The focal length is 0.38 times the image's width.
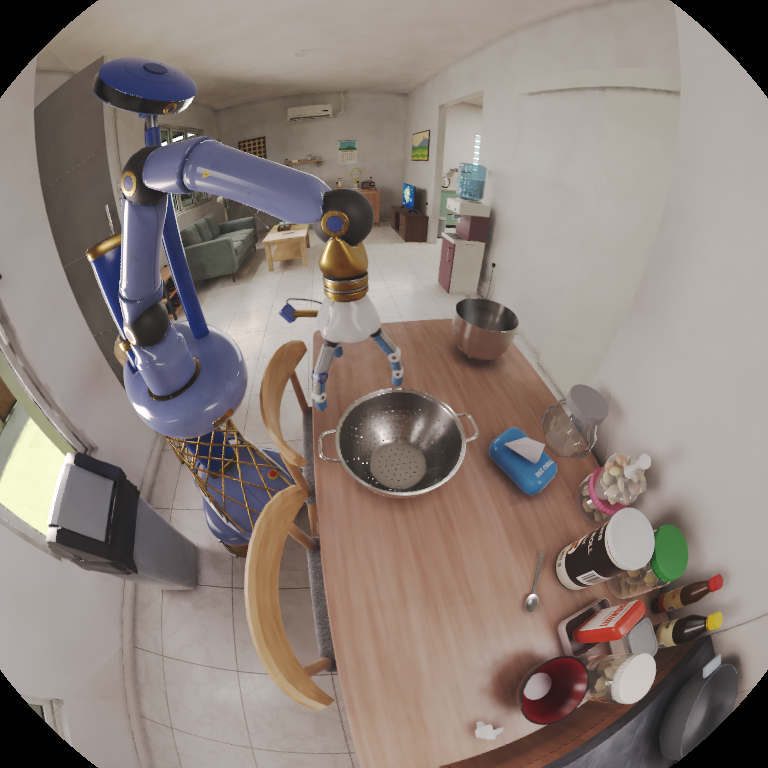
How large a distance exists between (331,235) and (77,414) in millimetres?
1396

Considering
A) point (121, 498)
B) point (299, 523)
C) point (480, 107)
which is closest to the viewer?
point (121, 498)

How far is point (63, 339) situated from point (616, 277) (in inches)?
108.85

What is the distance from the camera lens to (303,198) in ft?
0.847

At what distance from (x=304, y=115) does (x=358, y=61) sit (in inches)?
76.19

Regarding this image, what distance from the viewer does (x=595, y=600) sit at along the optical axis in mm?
350

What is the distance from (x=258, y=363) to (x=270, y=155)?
4.832 m

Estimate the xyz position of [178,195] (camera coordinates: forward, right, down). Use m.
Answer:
(2.713, -2.892, -2.653)

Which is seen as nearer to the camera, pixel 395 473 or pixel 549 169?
pixel 395 473

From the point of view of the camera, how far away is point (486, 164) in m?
2.195

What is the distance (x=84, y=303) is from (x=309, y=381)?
69.21 inches

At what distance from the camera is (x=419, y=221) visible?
13.277ft

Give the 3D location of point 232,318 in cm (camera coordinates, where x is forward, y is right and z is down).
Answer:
(250.6, -148.0, -64.0)

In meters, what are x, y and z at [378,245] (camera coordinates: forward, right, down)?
(4.098, -0.085, -2.133)

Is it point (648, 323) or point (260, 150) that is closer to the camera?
point (648, 323)

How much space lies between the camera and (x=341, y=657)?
0.321 m

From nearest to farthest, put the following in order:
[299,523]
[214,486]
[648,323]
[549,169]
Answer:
[648,323] → [214,486] → [299,523] → [549,169]

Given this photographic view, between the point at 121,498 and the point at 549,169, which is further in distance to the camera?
the point at 549,169

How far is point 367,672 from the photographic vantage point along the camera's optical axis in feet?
0.990

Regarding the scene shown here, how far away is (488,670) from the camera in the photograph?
0.957 feet

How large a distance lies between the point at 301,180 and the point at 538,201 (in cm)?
227.5

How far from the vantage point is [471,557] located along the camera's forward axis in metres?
0.458

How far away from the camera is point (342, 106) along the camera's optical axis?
354.4 cm
